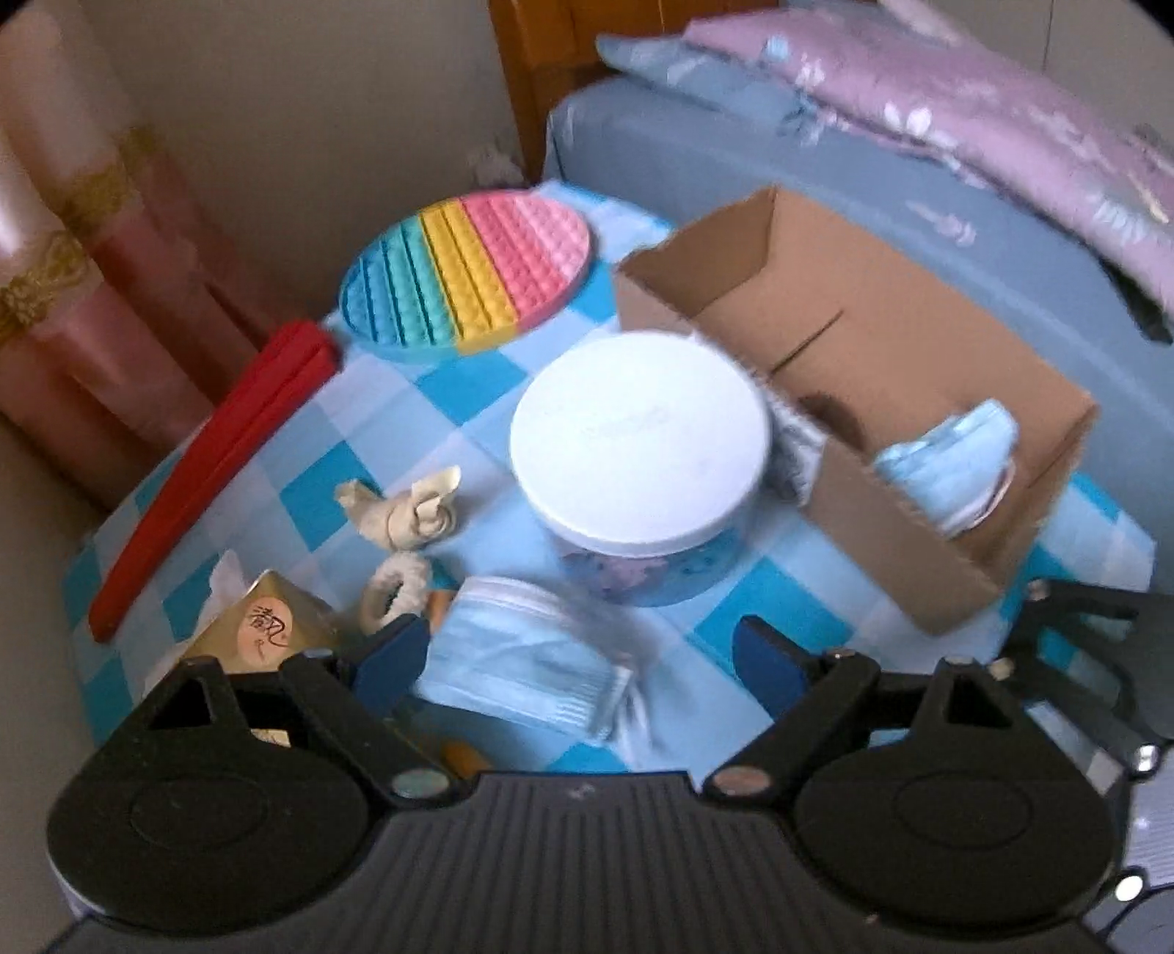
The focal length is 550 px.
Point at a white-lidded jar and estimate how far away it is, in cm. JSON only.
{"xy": [642, 439], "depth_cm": 19.3}
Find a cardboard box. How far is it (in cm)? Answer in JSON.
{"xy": [850, 329], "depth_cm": 28.9}
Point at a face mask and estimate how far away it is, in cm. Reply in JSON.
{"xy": [507, 654], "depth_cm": 18.7}
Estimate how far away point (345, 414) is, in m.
0.32
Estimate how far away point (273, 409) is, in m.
0.31
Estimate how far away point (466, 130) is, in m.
0.93
